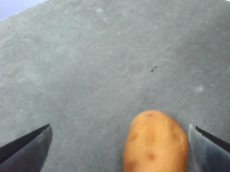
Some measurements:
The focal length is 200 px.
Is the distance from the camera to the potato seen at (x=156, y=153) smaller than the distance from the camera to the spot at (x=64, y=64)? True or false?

True.

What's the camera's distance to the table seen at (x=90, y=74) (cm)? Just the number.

32.2

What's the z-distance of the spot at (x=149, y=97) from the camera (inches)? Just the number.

11.1

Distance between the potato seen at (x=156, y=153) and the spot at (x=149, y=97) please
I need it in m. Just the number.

0.114

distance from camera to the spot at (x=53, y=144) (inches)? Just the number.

9.7

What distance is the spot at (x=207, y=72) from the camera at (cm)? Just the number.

30.3

